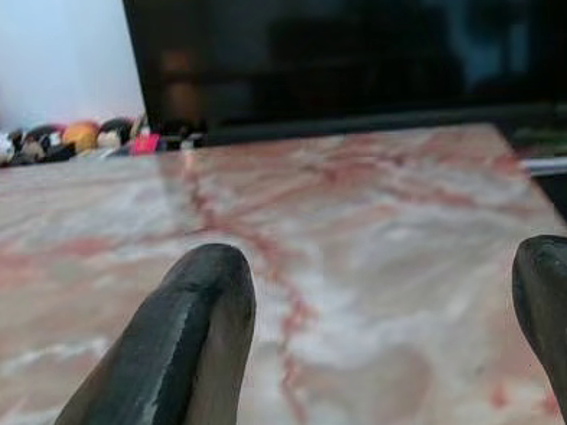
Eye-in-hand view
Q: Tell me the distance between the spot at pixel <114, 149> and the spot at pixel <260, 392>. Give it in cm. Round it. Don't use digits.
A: one hundred thirty-one centimetres
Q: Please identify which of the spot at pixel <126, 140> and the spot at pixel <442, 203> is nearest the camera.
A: the spot at pixel <442, 203>
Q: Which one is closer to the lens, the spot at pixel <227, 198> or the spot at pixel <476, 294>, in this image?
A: the spot at pixel <476, 294>
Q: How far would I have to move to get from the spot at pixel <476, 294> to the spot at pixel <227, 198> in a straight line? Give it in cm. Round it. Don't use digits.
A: thirty-four centimetres
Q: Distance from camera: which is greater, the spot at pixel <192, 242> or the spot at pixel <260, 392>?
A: the spot at pixel <192, 242>
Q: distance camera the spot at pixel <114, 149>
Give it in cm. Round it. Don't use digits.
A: one hundred fifty-two centimetres
